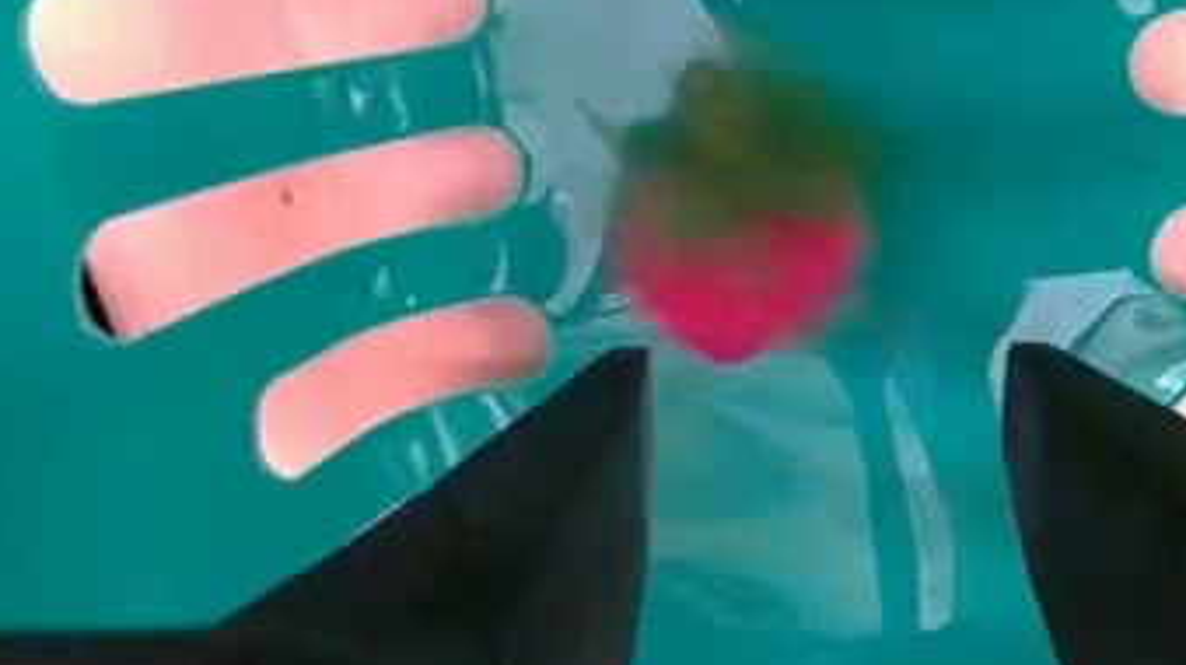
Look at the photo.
open gripper how much for the toy strawberry at (739,215)? Answer in inches. Number only.
Answer:
1.5
What's the camera depth reading for the toy strawberry at (739,215)? Answer in inches. Number only.
Answer:
6.5
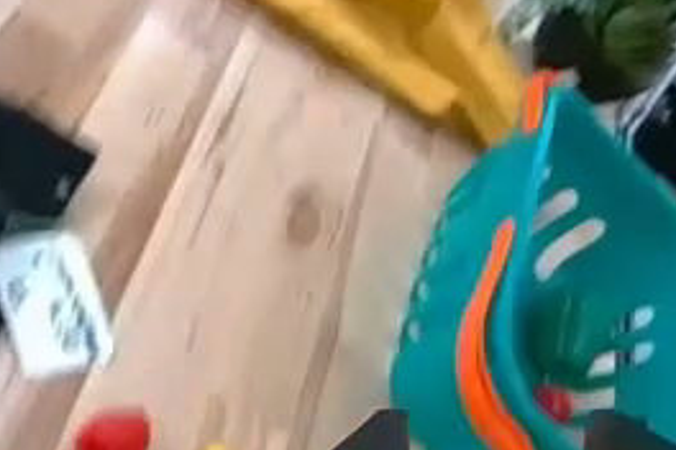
open gripper how much for the white tag at (39,274)? Answer in inches. Number only.
Answer:
1.3
What's the camera depth reading for the white tag at (39,274)? Answer in inches. Number only.
Answer:
11.9
